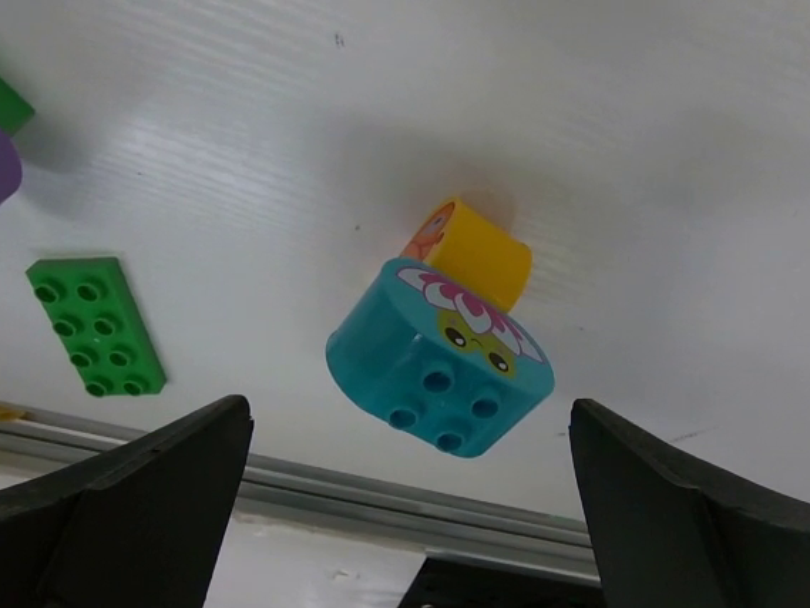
**If the goal is to move the gripper away from the yellow lego near (460, 242), is the correct sideways direction left or right?**
left

**Considering the location of the green brick near (86, 299), what displacement along the camera's left/right, up/down and forward/back would the yellow lego near (460, 242) need to reach it? Use centimeters. Count left and up and forward as positive.**
[14.0, -1.5, 3.5]

